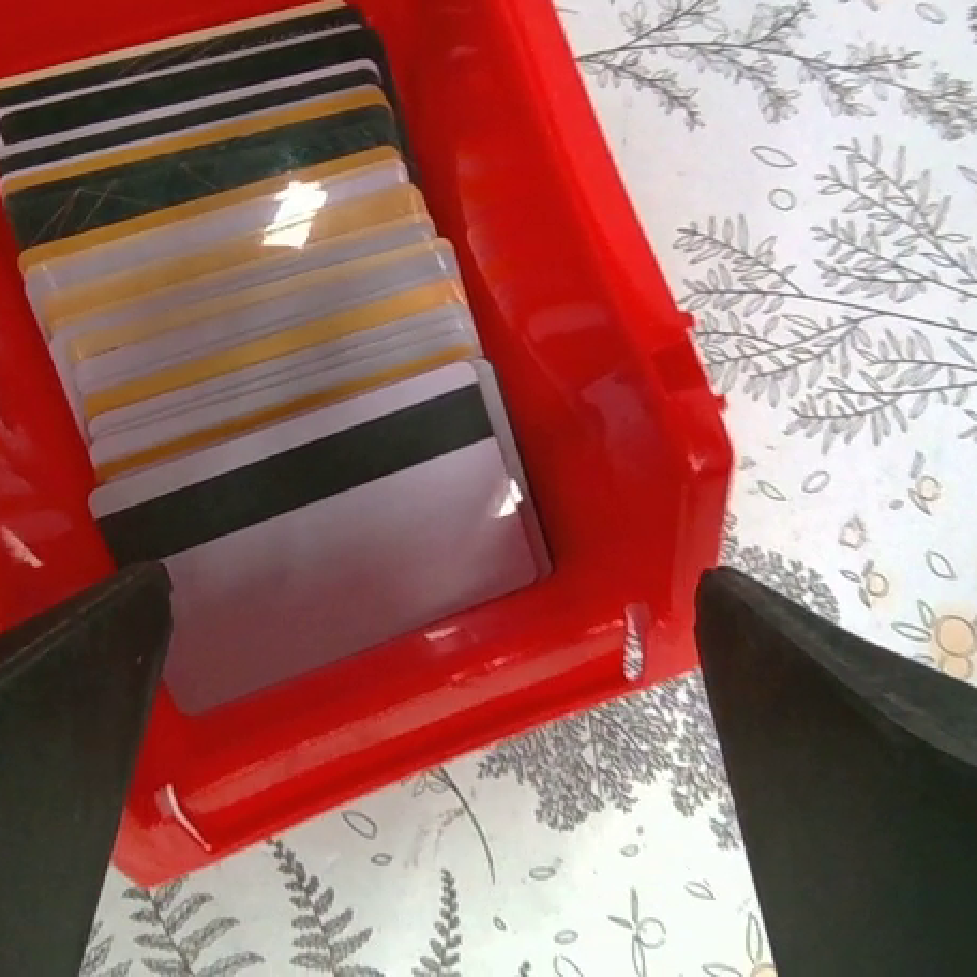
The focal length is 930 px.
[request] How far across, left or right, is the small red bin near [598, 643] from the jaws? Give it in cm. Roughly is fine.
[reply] right by 3
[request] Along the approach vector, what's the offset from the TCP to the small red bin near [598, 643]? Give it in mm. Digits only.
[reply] 9
